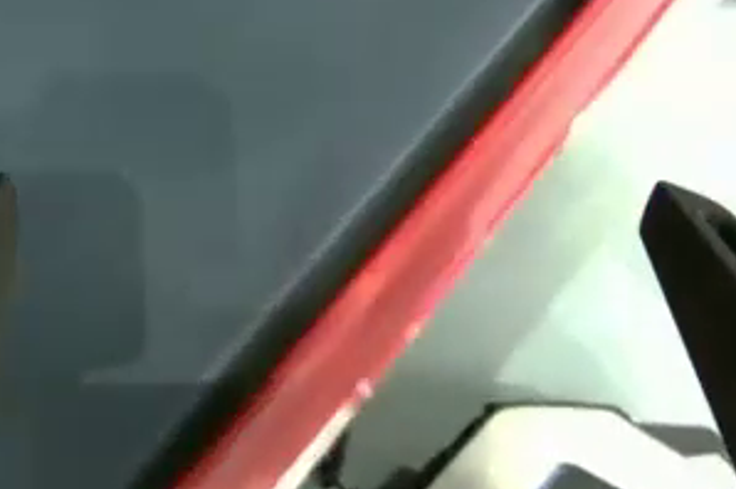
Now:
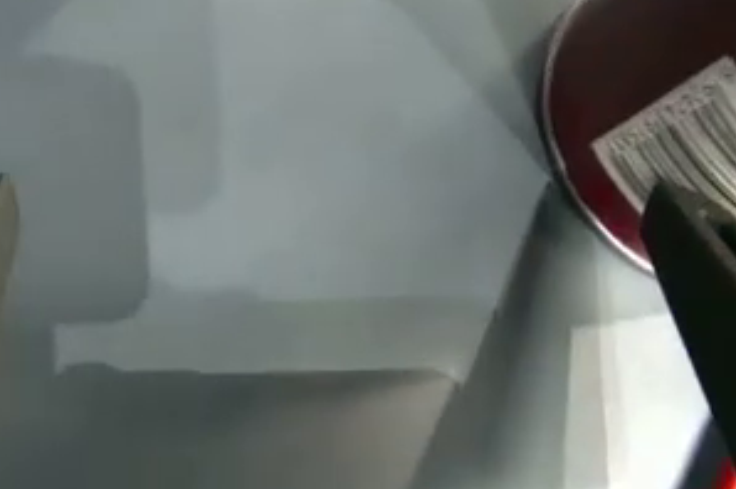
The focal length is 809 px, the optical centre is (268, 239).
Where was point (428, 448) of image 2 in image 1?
out of view
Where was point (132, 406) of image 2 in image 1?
out of view
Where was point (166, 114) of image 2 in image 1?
out of view
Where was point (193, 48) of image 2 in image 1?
out of view
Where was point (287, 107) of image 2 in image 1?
out of view
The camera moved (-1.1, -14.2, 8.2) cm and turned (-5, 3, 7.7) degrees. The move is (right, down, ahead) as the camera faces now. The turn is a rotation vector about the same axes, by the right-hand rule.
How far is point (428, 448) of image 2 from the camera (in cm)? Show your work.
Match in image 1: out of view, so can't triangulate
Estimated depth ≈ 13.2 cm
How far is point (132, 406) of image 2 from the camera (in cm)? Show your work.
Match in image 1: out of view, so can't triangulate
Estimated depth ≈ 12.9 cm
